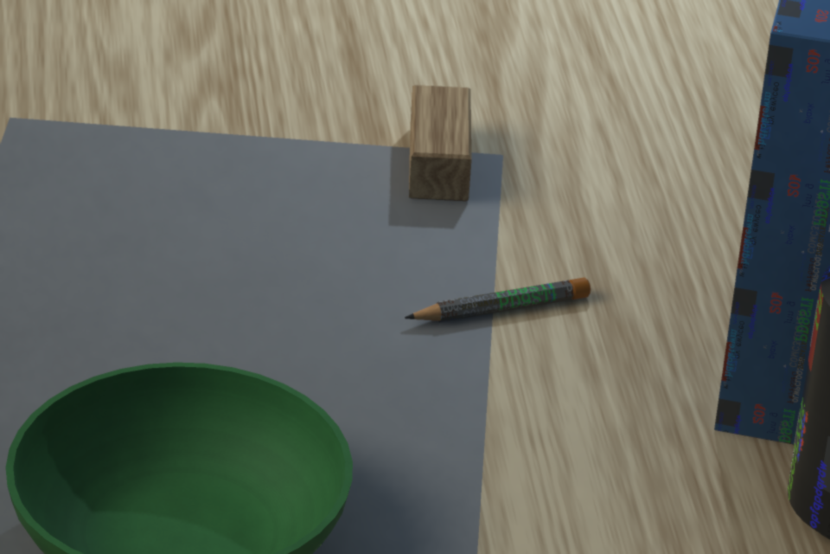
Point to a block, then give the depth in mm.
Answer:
(440, 143), 1319 mm

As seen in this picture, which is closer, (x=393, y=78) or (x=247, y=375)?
(x=247, y=375)

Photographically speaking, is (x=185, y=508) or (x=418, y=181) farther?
(x=418, y=181)

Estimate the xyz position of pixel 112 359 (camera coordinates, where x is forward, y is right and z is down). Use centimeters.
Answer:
(120.4, -13.3, 3.6)

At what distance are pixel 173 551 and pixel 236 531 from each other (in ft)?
0.093

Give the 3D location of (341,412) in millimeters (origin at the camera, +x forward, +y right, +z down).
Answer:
(1181, -32, 58)

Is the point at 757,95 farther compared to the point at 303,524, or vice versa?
the point at 757,95

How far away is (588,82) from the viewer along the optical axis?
142.7cm

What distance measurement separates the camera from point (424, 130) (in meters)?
1.328

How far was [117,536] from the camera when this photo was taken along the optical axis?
109.9 centimetres

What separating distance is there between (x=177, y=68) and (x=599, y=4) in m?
0.242

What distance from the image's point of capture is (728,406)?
3.855 feet

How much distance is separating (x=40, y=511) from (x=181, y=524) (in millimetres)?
58

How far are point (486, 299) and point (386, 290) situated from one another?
0.049m

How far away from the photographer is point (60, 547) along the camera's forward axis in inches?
40.87

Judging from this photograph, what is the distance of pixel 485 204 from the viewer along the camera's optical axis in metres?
1.324

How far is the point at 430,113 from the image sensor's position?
1341mm

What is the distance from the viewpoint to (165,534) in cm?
110.1
